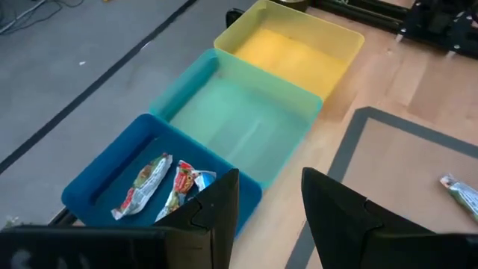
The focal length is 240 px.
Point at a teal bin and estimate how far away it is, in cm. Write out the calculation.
Pixel: (243, 111)
Opposite edges: (185, 71), (296, 146)
Size in the image = √((296 - 185)² + (146 - 71)²) = 134 px
Real size ≈ 25.7 cm
Distance from the camera = focal length × real size / size in the image = 240 × 25.7 / 134 = 46.0 cm
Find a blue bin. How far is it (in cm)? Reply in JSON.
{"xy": [93, 194], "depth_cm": 40.8}
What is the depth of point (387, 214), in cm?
6.4
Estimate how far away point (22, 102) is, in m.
1.699
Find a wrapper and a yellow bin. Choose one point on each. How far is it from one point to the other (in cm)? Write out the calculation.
Wrapper: pixel (151, 174), depth ≈ 40.8 cm
Yellow bin: pixel (304, 48), depth ≈ 55.9 cm
Difference across the image ≈ 40.0 cm
Depth difference = 55.9 - 40.8 = 15.1 cm
Total distance = √(difference across the image² + depth difference²) = √(40.0² + 15.1²) = 42.8 cm
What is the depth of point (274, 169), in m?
0.424
